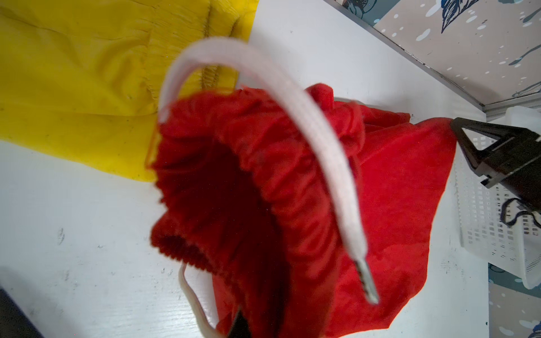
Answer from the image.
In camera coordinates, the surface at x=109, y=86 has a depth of 0.156 m.
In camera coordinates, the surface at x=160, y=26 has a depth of 0.179 m.
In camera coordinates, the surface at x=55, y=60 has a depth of 0.143 m.
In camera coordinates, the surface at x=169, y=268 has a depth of 0.204 m.
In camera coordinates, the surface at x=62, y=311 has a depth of 0.167 m.
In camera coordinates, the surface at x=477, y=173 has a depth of 0.285 m.
